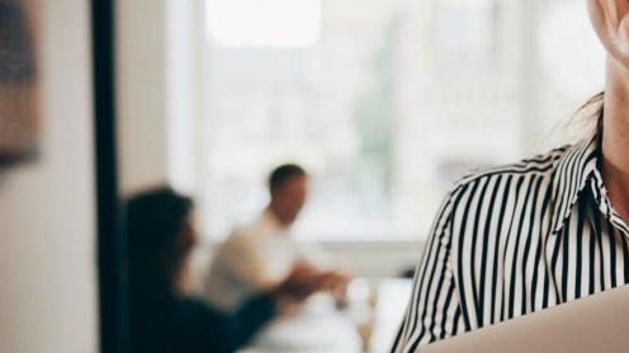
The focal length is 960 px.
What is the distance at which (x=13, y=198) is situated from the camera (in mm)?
3476

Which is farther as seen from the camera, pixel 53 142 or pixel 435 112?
pixel 435 112

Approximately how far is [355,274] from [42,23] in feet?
5.08

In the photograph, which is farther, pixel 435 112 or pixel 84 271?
pixel 435 112

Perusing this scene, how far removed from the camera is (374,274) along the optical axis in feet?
13.4

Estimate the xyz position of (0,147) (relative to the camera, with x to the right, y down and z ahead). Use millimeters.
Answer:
(-1059, -100, 3329)

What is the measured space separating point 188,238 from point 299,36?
68.5 inches

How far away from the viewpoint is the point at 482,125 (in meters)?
4.76

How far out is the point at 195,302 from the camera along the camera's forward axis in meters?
3.18

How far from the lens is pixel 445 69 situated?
4778 millimetres

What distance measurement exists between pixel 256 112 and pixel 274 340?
6.27 feet

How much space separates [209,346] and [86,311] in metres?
0.75

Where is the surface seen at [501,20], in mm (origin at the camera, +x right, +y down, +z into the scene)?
(939, -779, 4724)

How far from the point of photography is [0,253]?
3356 mm

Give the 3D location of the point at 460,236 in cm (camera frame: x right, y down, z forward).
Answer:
(15, 6, 97)

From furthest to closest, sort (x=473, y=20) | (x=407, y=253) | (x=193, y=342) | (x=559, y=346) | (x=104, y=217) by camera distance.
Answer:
(x=473, y=20) > (x=407, y=253) > (x=193, y=342) > (x=104, y=217) > (x=559, y=346)

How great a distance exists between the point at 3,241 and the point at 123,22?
56.6 inches

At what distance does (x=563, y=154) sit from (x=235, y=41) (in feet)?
12.6

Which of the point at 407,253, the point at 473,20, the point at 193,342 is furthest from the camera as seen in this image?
the point at 473,20

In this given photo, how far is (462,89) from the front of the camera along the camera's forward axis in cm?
476

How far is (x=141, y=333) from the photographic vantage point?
3.18m

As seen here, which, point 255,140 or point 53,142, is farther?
point 255,140

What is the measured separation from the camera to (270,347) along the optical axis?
3.04m
